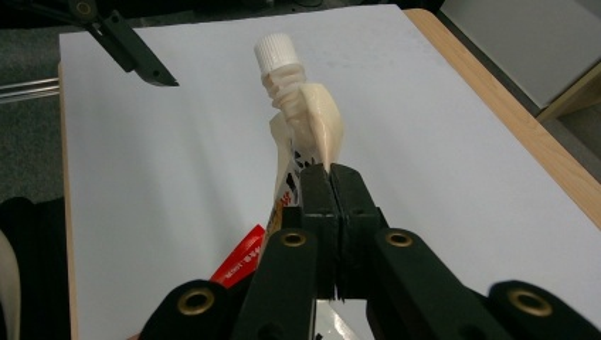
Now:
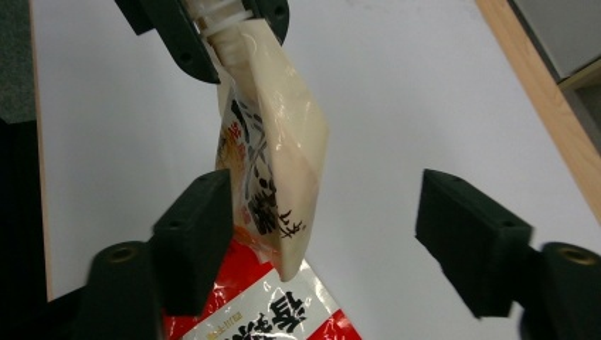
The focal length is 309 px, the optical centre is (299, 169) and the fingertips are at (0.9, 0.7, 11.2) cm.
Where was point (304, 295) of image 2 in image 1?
[325, 329]
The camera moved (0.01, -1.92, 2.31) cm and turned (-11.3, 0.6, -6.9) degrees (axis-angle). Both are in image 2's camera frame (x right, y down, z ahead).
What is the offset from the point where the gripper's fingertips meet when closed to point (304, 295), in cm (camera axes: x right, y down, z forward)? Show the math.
Match in image 1: (325, 329)
Lens distortion: small
Corrected for the turn = (325, 329) rotated by (11.3, -0.6, 6.9) degrees = (305, 260)
Shift in y = 260 − 295 = -35 px
Pixels from centre = 260 − 169 = 91 px
Depth = (focal length × move down − pixels from centre × move ahead) / shift = (309 × (-1.92) − 91 × 2.31) / (-35) = (-593.28 − 210.21) / (-35) = -803.49 / (-35) = 23.0 cm
Right of the camera = (x − centre x) × depth / focal length = (304 − 299) × 23.0 / 309 = 0.4 cm
Down from the camera = (y − centre y) × depth / focal length = (295 − 169) × 23.0 / 309 = 9.4 cm
Offset = (right, down, depth) − fingertips = (0.4, 9.4, 23.0) − (0.9, 0.7, 11.2) = (-0.5, 8.7, 11.8) cm
Between the fingers? no
